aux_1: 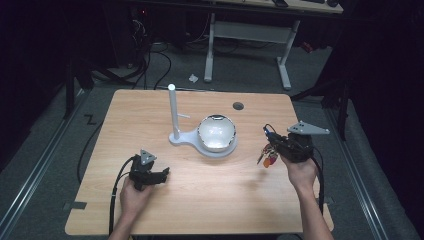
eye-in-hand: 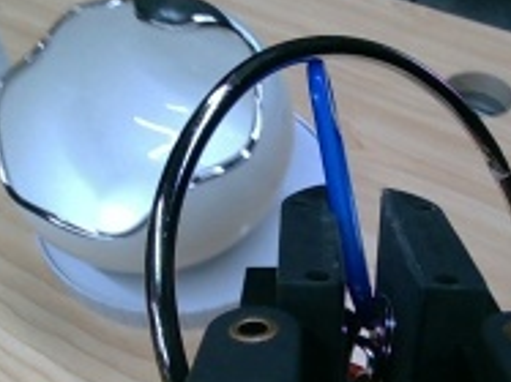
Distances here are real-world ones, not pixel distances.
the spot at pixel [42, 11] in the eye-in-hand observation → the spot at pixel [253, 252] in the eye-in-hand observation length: 12.2in
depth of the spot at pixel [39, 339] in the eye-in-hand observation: 11.5in
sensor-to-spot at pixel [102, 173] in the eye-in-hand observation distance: 9.9in
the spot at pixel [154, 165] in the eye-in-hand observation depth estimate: 9.8in
